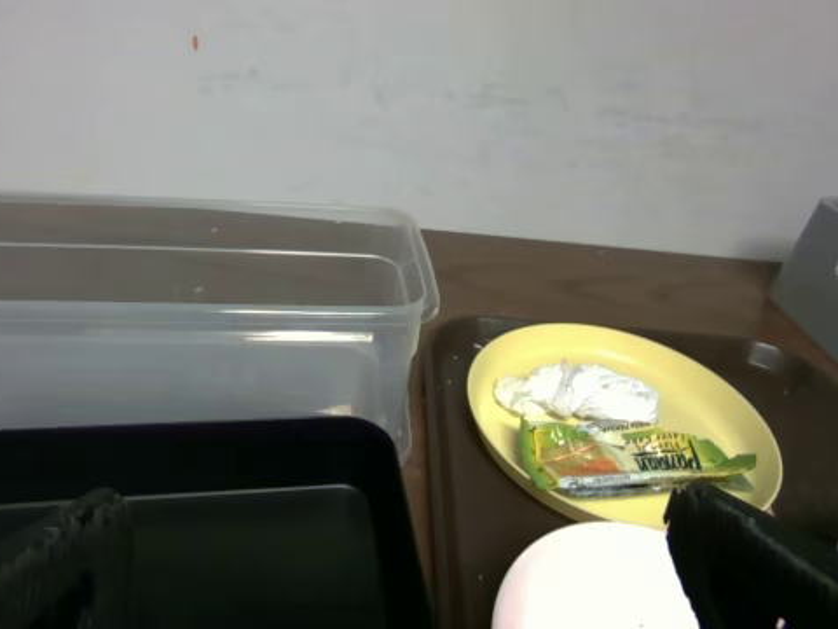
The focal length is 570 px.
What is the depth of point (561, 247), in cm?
60.5
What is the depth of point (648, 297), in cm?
52.4
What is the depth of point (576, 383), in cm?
35.6
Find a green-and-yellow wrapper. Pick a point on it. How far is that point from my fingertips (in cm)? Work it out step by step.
Where the fingertips would meet: at (392, 517), depth ~ 9.5 cm
Green-and-yellow wrapper: at (585, 463), depth ~ 31.1 cm
Ahead = object depth - fingertip depth = 31.1 - 9.5 = 21.6 cm
Right of the fingertips ~ 10.4 cm
Down from the fingertips ~ 4.7 cm
Distance = sqrt(ahead**2 + right**2 + down**2) = sqrt(21.6**2 + 10.4**2 + 4.7**2) = 24.4 cm
